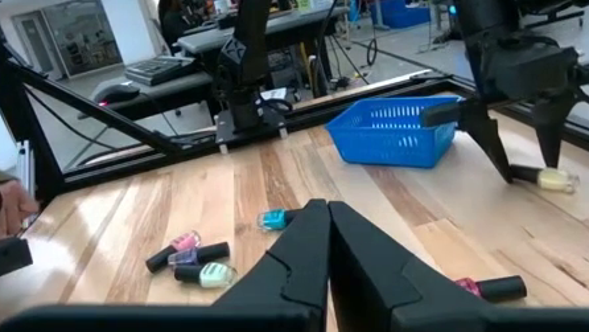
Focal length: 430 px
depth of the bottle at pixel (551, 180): 0.42 m
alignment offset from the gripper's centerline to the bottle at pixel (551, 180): right: 0.25 m / down: 0.12 m
